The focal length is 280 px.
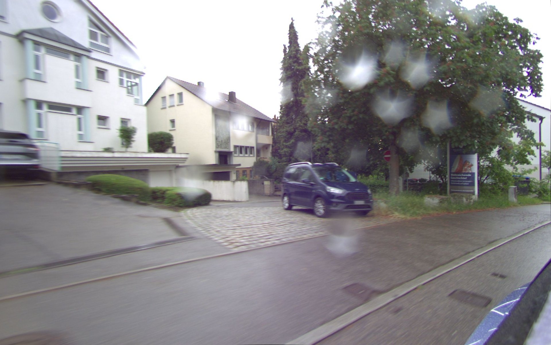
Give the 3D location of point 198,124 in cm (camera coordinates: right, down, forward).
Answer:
(-721, -427, 2801)

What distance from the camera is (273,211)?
9579 millimetres

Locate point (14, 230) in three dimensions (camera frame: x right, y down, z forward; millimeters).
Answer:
(-4506, 1029, 4995)

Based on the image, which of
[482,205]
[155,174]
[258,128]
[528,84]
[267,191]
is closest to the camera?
[528,84]

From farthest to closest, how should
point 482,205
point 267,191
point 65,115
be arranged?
point 267,191 > point 65,115 > point 482,205

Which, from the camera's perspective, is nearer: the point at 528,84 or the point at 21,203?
the point at 21,203

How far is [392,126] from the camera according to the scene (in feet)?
33.0

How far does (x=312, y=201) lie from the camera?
913 centimetres

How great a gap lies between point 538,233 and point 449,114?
560cm

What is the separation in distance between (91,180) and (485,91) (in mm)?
13117

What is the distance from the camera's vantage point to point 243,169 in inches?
1232

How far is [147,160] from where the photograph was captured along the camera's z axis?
1820cm

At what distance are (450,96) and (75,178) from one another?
41.7 feet

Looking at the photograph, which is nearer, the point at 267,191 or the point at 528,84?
the point at 528,84

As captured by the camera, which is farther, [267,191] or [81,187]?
[267,191]

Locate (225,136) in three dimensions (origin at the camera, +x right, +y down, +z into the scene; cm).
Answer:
(-470, -320, 2876)

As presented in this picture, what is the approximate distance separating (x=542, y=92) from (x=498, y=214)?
495 cm

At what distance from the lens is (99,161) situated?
51.8ft

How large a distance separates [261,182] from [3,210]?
62.4ft

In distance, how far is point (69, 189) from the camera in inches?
335

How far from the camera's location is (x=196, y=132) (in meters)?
28.2

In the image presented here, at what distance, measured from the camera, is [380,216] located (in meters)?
8.35

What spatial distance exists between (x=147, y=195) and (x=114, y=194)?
1.21 meters
